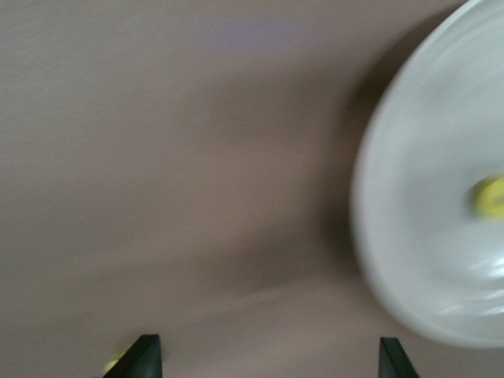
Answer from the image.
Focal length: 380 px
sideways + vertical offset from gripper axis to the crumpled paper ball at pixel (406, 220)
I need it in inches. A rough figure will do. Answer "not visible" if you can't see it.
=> not visible
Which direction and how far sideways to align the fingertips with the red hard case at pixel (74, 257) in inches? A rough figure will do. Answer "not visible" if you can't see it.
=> not visible
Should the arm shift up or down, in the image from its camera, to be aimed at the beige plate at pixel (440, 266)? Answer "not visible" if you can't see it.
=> up
